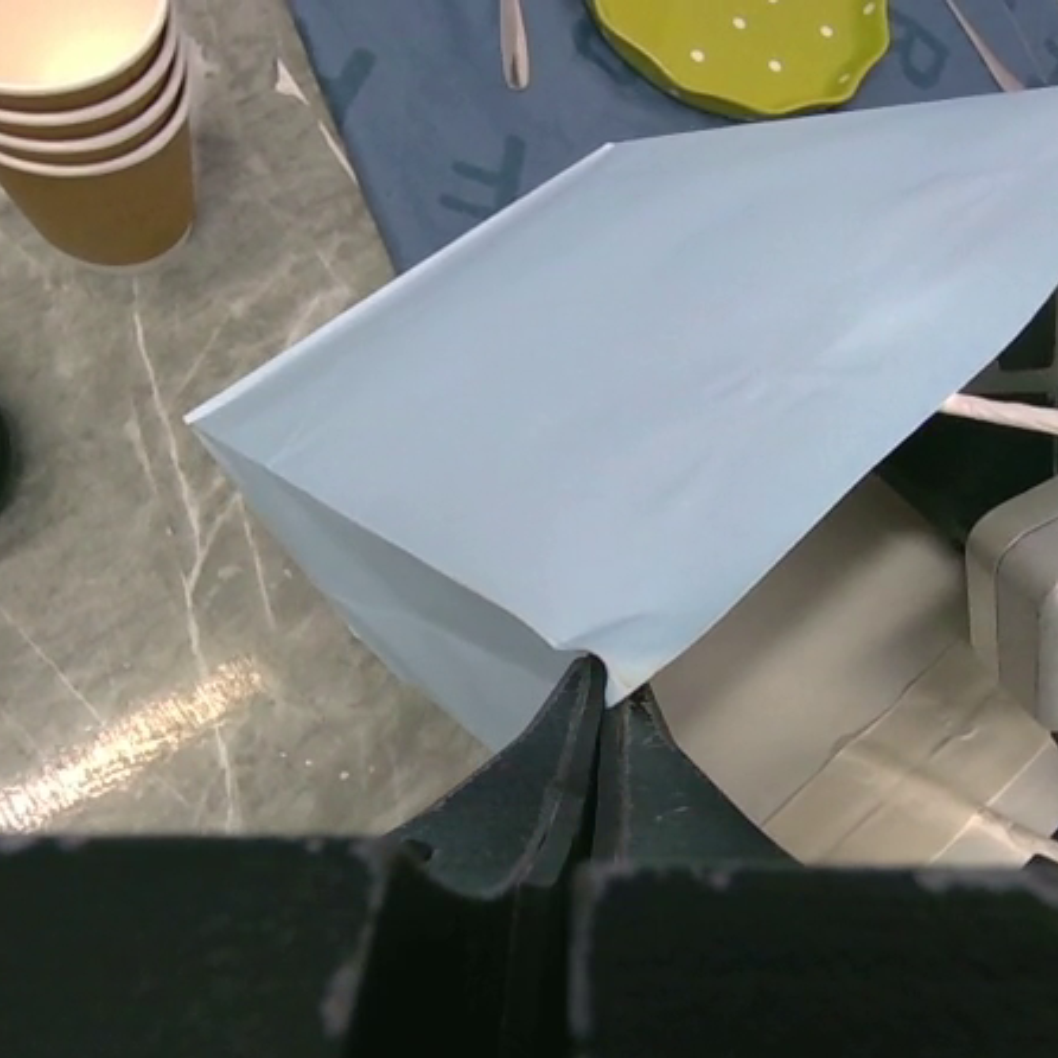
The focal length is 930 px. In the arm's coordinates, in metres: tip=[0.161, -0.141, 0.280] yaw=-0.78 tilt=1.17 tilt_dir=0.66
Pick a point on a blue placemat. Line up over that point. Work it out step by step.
Blue placemat: pixel (449, 143)
Where the gripper would land: (612, 685)
Error right in the picture ≈ -0.022 m
Error up in the picture ≈ 0.303 m
Picture right, in the arm's axes = (cos(yaw), sin(yaw)) = (cos(-0.78), sin(-0.78)) = (0.711, -0.703)
Picture up, in the arm's axes = (-sin(yaw), cos(yaw)) = (0.703, 0.711)
Move = error right * picture right + error up * picture up = -0.022 * (0.711, -0.703) + 0.303 * (0.703, 0.711) = (0.197, 0.231) m
Target = tip + move = (0.161, -0.141) + (0.197, 0.231) = (0.358, 0.090) m
Length of the move = sqrt(0.197^2 + 0.231^2) = 0.304 m
Lined up before moving (within 0.02 m)? 0.304 >= 0.02, so no
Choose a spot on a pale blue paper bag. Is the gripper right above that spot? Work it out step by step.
Pale blue paper bag: pixel (544, 456)
Where the gripper would land: (612, 685)
Error right in the picture ≈ -0.008 m
Error up in the picture ≈ 0.047 m
Picture right, in the arm's axes = (cos(yaw), sin(yaw)) = (cos(-0.78), sin(-0.78)) = (0.711, -0.703)
Picture up, in the arm's axes = (-sin(yaw), cos(yaw)) = (0.703, 0.711)
Move = error right * picture right + error up * picture up = -0.008 * (0.711, -0.703) + 0.047 * (0.703, 0.711) = (0.027, 0.039) m
Target = tip + move = (0.161, -0.141) + (0.027, 0.039) = (0.188, -0.102) m
Length of the move = sqrt(0.027^2 + 0.039^2) = 0.047 m
Lined up (within 0.02 m)? 0.047 >= 0.02, so no
